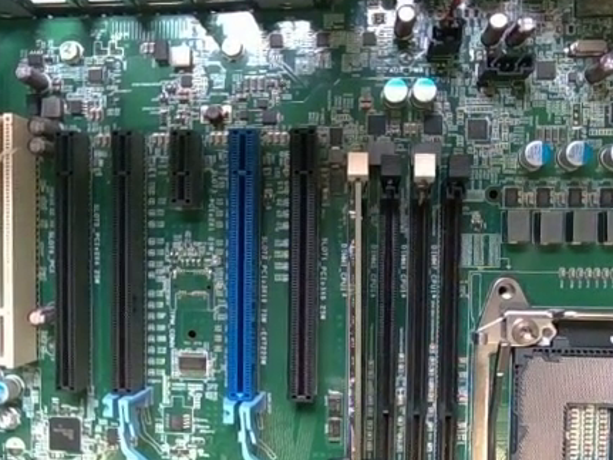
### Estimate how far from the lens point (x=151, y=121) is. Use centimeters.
roughly 20.1 cm

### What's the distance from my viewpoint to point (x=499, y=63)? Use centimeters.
roughly 18.5 cm

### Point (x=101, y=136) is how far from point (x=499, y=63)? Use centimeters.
roughly 13.9 cm

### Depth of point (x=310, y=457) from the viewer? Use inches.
roughly 7.5 in

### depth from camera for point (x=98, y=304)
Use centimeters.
roughly 19.9 cm

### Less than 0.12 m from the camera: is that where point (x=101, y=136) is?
no

